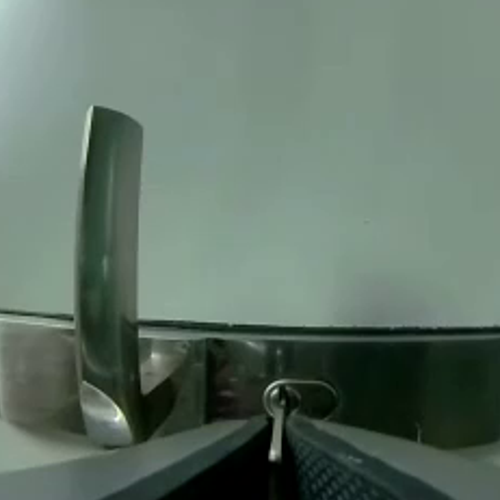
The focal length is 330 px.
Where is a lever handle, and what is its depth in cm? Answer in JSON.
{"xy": [109, 265], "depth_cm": 10.8}
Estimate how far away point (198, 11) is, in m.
0.182
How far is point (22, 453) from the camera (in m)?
0.162
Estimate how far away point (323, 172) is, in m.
0.175
